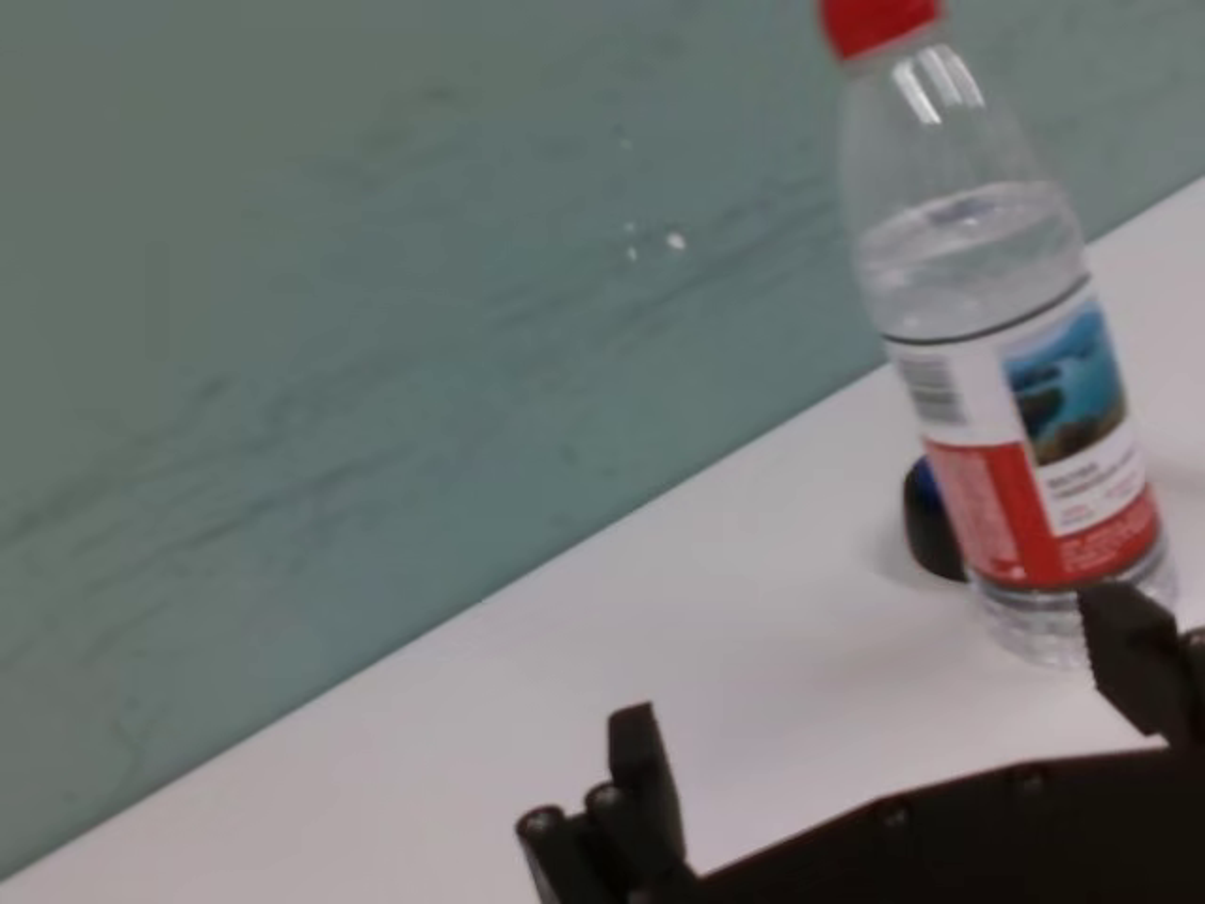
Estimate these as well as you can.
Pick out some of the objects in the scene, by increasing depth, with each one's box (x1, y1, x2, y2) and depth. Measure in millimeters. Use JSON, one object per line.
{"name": "clear plastic water bottle", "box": [821, 0, 1177, 665], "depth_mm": 320}
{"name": "small black round object", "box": [904, 458, 968, 582], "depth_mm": 450}

